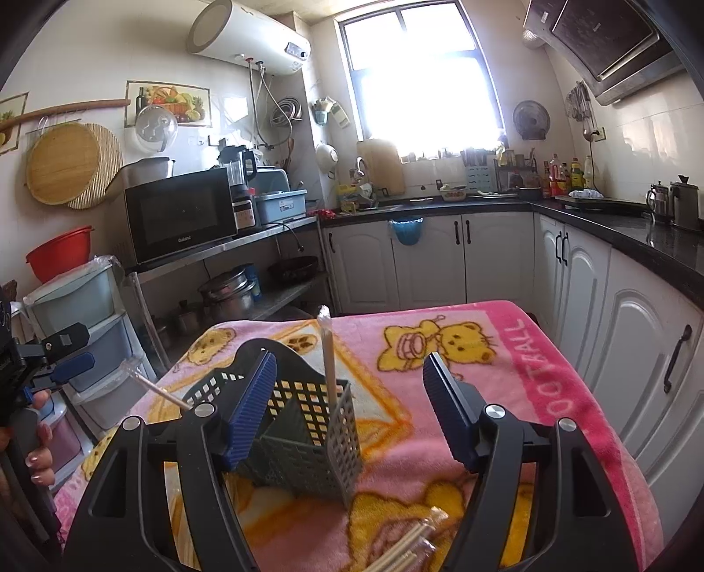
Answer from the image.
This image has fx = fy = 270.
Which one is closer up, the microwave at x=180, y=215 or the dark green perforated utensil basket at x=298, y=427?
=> The dark green perforated utensil basket
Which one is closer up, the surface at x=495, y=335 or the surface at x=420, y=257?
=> The surface at x=495, y=335
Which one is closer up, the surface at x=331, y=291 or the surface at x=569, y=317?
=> The surface at x=569, y=317
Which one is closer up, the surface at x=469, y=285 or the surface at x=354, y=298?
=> The surface at x=469, y=285
